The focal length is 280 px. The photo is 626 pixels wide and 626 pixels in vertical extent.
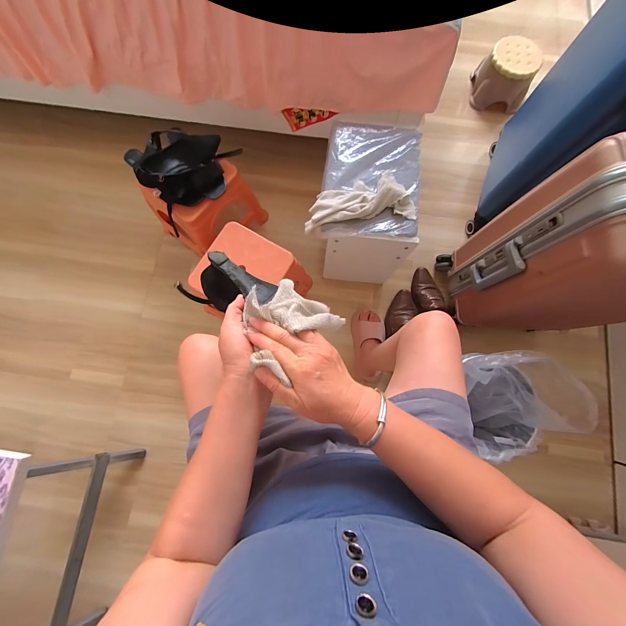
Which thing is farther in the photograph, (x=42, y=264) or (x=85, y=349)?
(x=42, y=264)

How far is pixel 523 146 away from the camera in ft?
2.745

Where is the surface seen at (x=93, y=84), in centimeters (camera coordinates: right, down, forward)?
(-69.1, -71.9, 87.0)

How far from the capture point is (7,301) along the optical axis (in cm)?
100.7

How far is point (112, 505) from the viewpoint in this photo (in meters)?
0.840

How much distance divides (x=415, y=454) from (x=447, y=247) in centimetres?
96.0

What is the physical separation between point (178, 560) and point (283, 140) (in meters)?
1.215

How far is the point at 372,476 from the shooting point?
310 mm

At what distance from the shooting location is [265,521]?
294mm

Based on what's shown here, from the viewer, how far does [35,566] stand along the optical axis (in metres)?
0.984

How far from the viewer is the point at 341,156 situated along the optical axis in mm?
700

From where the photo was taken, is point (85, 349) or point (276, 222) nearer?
point (85, 349)

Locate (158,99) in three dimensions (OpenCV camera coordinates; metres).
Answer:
(-0.512, -0.707, 0.917)

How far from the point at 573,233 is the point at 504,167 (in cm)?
59.0

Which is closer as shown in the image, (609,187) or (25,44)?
(609,187)

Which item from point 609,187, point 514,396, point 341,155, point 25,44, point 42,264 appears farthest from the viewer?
point 42,264

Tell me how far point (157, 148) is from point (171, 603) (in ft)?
2.933

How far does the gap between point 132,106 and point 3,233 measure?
2.328 feet

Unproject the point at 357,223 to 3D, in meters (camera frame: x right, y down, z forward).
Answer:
(0.108, -0.218, 0.671)

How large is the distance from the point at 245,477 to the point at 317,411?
0.105 m

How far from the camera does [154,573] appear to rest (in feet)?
0.730

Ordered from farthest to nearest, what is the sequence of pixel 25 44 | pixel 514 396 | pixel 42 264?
1. pixel 42 264
2. pixel 25 44
3. pixel 514 396

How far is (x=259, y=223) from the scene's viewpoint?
1.058m
